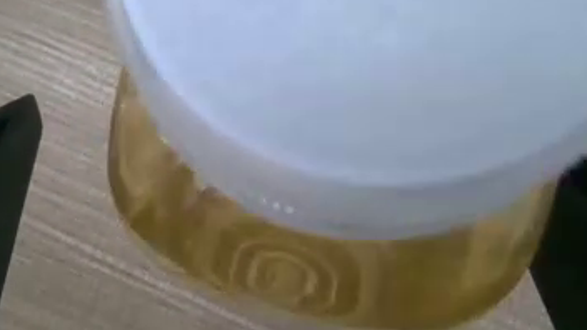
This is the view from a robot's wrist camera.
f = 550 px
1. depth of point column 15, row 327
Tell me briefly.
The depth is 19.9 centimeters.
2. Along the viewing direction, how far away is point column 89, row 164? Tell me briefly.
It's roughly 21.5 centimeters from the lens.
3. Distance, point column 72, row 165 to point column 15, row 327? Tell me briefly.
About 6.6 centimeters, straight-line.
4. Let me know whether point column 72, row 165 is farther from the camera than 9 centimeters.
Yes.
